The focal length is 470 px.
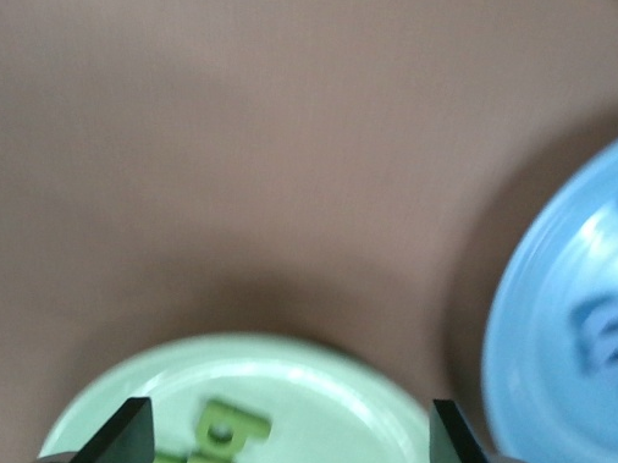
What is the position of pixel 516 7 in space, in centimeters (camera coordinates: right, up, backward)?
(8.2, 8.8, -18.6)

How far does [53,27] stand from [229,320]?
0.141m

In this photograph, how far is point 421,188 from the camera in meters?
0.200

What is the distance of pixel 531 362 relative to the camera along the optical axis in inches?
7.71

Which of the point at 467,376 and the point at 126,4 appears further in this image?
the point at 467,376

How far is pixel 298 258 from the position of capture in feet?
0.681

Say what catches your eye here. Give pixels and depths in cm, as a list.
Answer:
- green plate (331, 401): 21.1 cm

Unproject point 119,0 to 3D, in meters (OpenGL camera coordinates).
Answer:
(-0.075, 0.092, -0.192)

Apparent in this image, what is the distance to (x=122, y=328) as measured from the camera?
0.217 meters

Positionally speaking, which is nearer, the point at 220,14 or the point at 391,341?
the point at 220,14

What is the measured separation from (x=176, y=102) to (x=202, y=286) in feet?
0.260

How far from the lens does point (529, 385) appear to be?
196 mm

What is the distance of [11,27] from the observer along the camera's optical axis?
195 mm

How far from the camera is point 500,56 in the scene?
19.0cm

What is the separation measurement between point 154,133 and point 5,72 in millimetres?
65

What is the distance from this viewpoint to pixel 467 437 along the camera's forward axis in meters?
0.121

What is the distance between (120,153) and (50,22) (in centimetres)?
5.7
